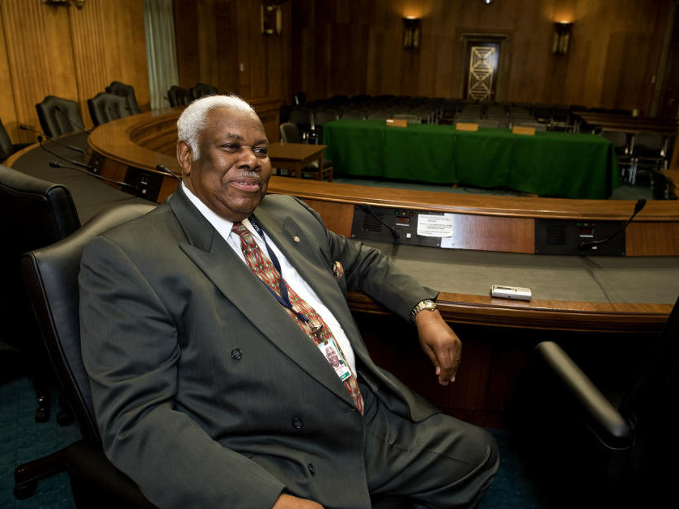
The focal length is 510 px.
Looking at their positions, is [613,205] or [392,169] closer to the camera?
[613,205]

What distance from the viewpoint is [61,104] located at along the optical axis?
15.9 feet

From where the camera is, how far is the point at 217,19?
29.3ft

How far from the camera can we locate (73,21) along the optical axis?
641cm

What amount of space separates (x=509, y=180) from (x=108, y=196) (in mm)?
4643

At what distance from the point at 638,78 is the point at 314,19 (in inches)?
300

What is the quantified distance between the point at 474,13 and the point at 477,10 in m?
0.10

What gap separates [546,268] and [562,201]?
0.43 metres

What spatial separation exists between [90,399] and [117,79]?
744cm

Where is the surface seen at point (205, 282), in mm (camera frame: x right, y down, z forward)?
(-261, 53, 1009)

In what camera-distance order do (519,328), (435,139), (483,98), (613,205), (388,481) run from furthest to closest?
(483,98)
(435,139)
(613,205)
(519,328)
(388,481)

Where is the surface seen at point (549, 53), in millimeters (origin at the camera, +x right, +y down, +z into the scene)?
(5029, -4834, 12126)

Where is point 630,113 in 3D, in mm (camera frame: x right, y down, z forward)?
(5637, -2724, 9725)

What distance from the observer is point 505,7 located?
1205cm

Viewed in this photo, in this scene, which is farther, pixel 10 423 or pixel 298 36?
pixel 298 36

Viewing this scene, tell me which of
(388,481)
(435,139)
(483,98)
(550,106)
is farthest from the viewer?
(483,98)

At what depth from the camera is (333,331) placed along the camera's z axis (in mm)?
1205

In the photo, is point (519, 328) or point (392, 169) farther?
point (392, 169)

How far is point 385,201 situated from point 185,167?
883 mm

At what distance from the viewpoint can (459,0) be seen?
12179 millimetres

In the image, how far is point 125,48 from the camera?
24.4ft

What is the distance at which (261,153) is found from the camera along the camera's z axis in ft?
3.92

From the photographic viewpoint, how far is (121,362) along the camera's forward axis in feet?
2.93
